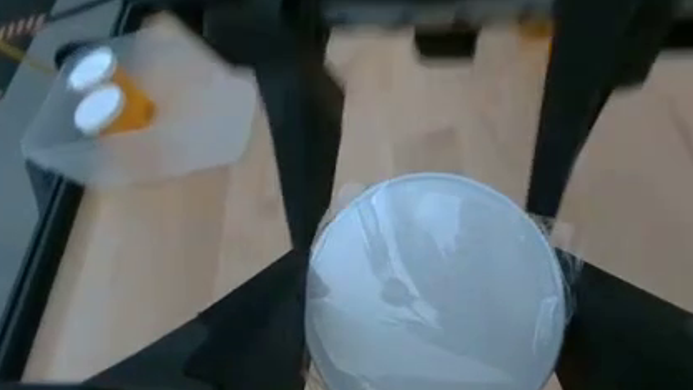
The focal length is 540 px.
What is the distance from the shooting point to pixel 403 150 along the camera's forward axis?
0.397 metres

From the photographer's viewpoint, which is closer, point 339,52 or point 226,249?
point 226,249

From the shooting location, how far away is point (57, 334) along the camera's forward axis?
426 millimetres

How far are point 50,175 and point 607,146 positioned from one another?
1.538ft

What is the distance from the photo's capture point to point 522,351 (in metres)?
0.088

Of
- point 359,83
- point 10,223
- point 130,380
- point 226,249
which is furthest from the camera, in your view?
point 10,223

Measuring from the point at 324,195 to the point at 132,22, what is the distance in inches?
21.56

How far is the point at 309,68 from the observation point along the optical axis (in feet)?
0.571

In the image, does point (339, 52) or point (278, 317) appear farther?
point (339, 52)

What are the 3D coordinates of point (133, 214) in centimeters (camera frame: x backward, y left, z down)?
(-46.7, 17.9, 1.7)

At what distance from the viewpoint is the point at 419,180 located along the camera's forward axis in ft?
0.312

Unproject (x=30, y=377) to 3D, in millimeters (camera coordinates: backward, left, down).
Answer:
(-413, 232, 135)

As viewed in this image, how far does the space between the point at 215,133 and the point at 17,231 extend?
1.813 meters

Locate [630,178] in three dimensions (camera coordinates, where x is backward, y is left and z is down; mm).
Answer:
(-319, -174, -10)

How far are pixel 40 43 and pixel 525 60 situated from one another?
110.84 inches

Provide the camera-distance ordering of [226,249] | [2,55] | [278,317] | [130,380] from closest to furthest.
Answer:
[130,380] < [278,317] < [226,249] < [2,55]

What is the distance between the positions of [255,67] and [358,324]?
0.103 m

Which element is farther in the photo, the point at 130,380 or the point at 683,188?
the point at 683,188

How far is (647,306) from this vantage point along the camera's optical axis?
0.075 m

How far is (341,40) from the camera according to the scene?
19.34 inches

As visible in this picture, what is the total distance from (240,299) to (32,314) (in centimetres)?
42.9

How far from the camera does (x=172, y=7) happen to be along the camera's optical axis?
175 mm

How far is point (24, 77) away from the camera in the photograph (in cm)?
251.3
